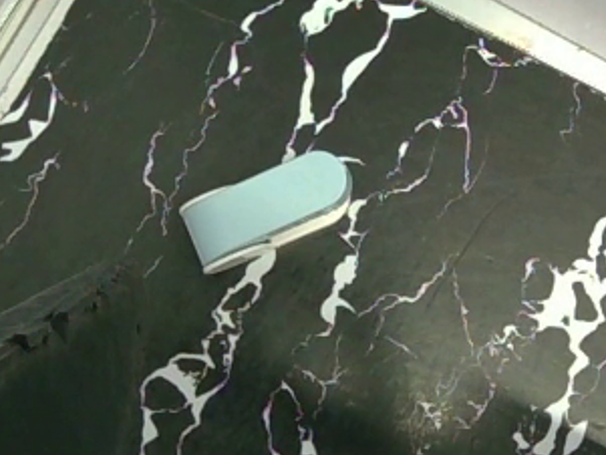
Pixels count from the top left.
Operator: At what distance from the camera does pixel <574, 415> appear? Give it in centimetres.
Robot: Approximately 35.1 centimetres
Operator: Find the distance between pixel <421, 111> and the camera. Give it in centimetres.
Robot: Approximately 36.8 centimetres
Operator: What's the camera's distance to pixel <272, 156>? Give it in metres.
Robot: Approximately 0.364 metres
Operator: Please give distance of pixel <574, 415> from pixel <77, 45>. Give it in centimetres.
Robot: Approximately 25.5 centimetres
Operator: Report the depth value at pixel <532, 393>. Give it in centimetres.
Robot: Approximately 35.2 centimetres
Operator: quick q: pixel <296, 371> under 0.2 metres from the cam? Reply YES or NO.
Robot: NO
